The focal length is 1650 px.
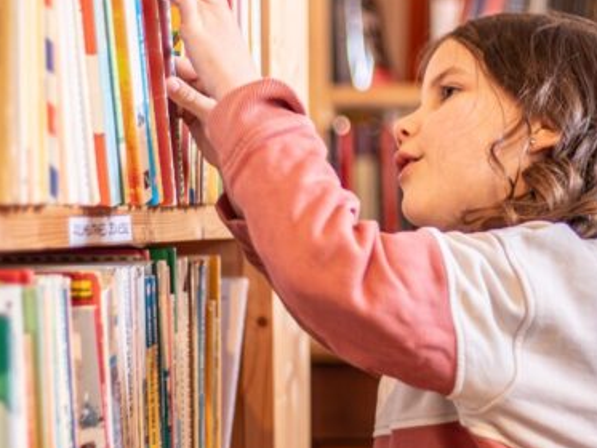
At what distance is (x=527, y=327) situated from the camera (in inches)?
50.9

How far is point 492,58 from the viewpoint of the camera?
1.44 metres

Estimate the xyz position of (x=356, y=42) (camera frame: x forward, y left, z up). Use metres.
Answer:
(3.16, -0.11, 0.35)

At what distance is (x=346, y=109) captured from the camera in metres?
3.25

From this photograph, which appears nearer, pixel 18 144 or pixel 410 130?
pixel 18 144

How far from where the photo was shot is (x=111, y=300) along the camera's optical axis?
128 cm

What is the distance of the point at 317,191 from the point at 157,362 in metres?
0.27

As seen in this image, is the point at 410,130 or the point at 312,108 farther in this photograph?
the point at 312,108

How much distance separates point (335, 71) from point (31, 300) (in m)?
2.08

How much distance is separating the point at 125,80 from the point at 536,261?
35 centimetres

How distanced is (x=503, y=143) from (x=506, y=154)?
0.01 meters

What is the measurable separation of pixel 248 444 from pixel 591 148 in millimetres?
503

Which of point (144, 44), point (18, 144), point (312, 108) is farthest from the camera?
point (312, 108)

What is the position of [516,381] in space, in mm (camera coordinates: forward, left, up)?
(1297, -171, -124)

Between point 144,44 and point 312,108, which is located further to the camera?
point 312,108

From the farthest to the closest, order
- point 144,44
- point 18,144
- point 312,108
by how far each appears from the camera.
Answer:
point 312,108
point 144,44
point 18,144

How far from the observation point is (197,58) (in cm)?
133

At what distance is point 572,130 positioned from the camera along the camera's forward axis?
1.42 m

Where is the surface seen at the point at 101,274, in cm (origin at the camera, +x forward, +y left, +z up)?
(127, 15, -4)

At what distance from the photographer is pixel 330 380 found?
269cm

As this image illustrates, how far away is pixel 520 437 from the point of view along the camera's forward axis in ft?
4.37

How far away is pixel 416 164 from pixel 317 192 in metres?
0.24

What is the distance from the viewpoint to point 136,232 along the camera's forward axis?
1367 millimetres
